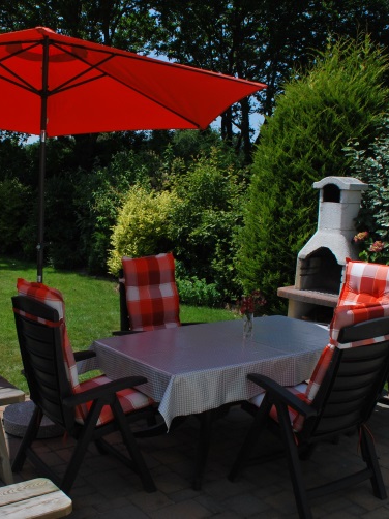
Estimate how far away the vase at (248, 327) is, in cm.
388.3
